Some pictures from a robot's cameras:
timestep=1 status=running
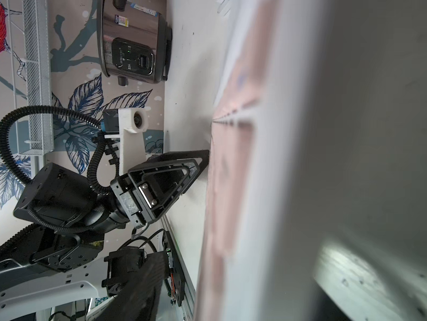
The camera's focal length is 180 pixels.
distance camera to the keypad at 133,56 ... 0.487 m
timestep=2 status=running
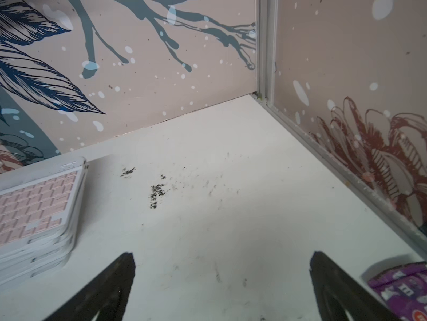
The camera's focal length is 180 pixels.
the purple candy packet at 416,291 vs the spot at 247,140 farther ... the spot at 247,140
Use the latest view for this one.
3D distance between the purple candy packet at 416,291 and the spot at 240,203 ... 0.200 m
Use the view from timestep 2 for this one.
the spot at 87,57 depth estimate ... 0.395 m
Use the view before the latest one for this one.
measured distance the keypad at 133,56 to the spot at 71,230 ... 0.420 m
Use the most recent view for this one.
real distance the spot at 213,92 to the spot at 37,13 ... 0.372 m
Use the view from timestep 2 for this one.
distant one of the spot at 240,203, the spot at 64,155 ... the spot at 64,155
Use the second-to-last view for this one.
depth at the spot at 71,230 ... 0.247 m
